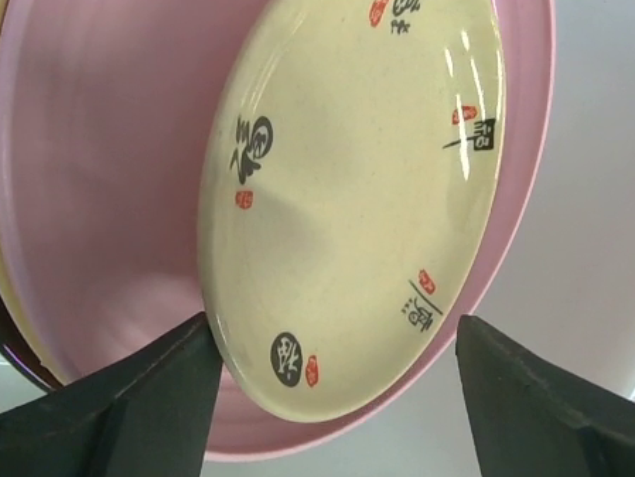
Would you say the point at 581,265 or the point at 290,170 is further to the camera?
the point at 581,265

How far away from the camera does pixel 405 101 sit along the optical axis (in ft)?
0.603

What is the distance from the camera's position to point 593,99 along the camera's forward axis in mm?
292

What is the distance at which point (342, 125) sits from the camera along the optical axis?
0.547 ft

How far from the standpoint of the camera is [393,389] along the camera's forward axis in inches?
8.47

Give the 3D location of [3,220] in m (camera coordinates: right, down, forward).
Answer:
(-0.060, -0.003, 0.109)

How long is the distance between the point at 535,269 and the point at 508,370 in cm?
20.8

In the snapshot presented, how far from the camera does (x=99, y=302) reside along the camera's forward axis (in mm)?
132

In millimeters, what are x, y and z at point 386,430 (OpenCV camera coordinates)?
(40, 110, 310)

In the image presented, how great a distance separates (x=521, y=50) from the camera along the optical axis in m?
0.205

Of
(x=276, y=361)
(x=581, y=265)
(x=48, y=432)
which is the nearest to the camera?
(x=48, y=432)

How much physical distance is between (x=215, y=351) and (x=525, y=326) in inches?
7.90

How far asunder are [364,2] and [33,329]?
114 millimetres

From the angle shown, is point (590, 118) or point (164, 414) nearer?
point (164, 414)

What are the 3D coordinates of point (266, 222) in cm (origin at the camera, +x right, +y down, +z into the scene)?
(-1.4, -0.4, 15.5)

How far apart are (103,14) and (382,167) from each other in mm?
99

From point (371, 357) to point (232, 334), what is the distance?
80 millimetres

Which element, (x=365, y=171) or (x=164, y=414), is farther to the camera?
(x=365, y=171)

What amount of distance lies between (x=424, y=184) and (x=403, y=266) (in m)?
0.032

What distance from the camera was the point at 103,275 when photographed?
0.433ft

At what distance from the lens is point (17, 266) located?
0.113 m

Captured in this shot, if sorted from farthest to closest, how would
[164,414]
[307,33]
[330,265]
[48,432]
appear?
[330,265] → [307,33] → [164,414] → [48,432]

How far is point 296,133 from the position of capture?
154 mm
